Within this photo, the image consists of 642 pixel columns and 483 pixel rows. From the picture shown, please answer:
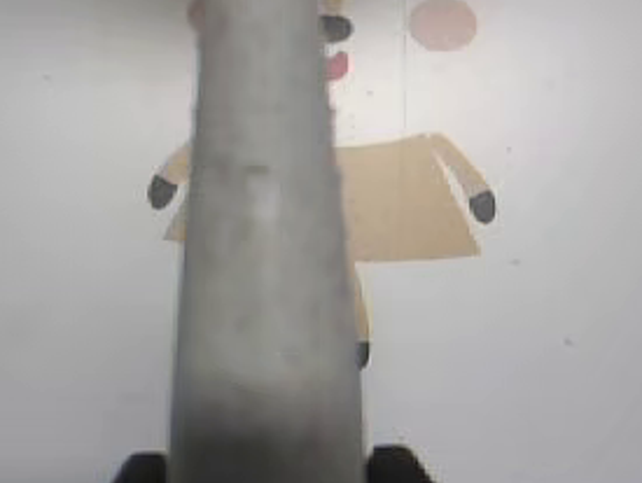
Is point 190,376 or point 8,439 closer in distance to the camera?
point 190,376

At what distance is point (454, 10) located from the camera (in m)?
0.230

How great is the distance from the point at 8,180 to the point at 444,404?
0.097 metres

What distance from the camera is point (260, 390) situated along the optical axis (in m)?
0.098

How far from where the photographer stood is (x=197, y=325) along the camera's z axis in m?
0.103

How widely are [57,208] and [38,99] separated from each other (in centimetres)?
2.2

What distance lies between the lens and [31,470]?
0.222 meters

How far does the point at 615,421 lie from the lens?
225 millimetres

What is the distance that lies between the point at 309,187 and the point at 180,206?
0.121m

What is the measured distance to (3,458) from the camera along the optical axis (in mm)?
222

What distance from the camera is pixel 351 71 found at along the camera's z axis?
229 mm

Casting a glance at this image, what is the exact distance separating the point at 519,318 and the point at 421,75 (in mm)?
52

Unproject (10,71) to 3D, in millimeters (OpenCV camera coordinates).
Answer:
(-62, -34, 228)

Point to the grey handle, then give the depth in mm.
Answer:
(269, 379), 99 mm

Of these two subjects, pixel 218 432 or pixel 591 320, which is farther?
pixel 591 320

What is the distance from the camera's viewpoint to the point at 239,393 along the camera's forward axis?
9.8 cm

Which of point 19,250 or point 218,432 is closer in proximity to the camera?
point 218,432

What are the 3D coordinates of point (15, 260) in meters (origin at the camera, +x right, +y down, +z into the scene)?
(-0.061, 0.004, 0.225)
